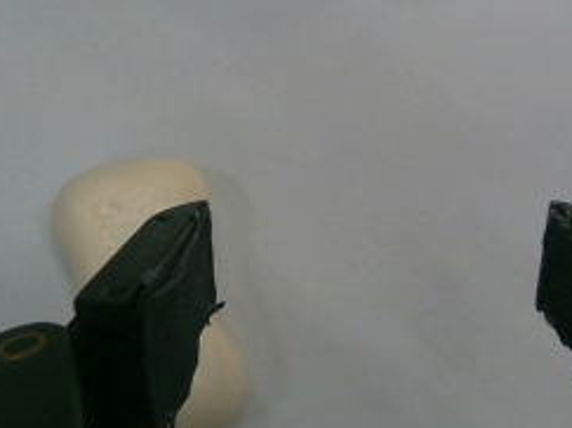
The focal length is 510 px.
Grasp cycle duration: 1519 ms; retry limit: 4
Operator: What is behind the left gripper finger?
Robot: A cream, soap-like bar
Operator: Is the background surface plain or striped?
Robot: Plain
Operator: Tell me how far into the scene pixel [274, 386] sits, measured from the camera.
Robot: I'd estimate 181 millimeters.
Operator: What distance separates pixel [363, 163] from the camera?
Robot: Around 208 millimeters.
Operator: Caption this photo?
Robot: A cream-coloured bar lies on a grey surface, partly hidden by a black gripper finger.
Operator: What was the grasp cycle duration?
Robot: The grasp cycle duration was 1519 ms.
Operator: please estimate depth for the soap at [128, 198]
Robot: It's roughly 199 millimeters from the lens.
